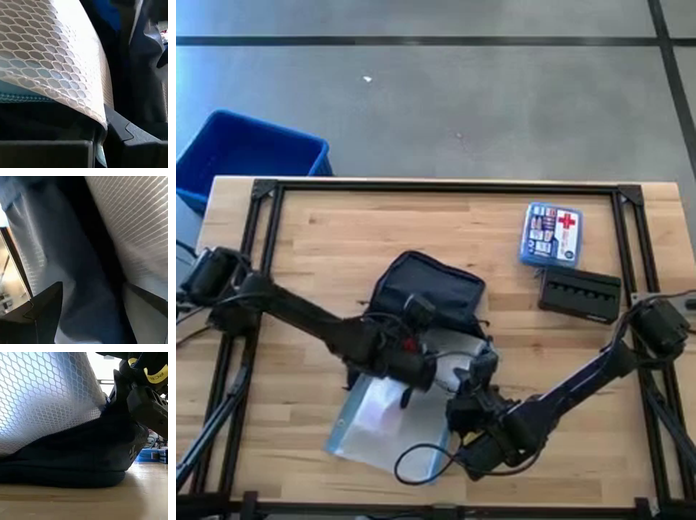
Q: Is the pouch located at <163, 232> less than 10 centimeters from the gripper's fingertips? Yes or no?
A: Yes.
